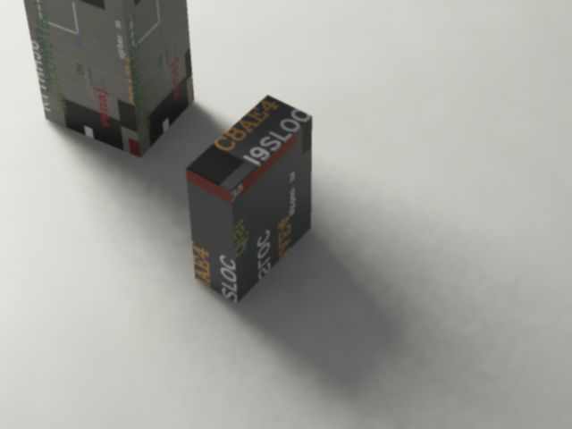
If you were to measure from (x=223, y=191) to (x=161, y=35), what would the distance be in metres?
0.15

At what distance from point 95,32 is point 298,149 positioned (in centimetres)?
14.1

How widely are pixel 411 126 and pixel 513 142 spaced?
0.06 metres

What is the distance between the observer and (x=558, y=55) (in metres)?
0.88

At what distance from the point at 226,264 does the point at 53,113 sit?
18.5 centimetres

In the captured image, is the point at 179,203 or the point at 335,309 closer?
the point at 335,309

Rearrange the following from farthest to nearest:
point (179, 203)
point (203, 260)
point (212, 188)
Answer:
point (179, 203) → point (203, 260) → point (212, 188)

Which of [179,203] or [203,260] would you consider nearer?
[203,260]

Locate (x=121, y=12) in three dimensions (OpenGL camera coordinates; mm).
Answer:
(-91, 112, -731)

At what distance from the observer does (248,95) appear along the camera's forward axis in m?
0.85

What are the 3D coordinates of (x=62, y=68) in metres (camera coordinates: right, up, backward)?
(-0.134, 0.087, -0.792)

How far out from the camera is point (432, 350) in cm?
70.9

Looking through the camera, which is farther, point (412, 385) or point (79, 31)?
point (79, 31)

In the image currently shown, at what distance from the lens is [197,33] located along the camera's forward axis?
0.90 m

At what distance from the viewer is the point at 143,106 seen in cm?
79.0

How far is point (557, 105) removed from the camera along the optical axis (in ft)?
2.76

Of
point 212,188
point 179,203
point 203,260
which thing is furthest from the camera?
point 179,203

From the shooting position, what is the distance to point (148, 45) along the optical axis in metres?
0.77

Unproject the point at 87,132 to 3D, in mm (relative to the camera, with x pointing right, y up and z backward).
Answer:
(-124, 51, -823)

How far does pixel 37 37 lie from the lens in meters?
0.79

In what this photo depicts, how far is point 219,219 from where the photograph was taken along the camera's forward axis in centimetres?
69.0

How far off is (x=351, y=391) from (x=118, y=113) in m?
0.23

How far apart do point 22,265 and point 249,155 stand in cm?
15.9
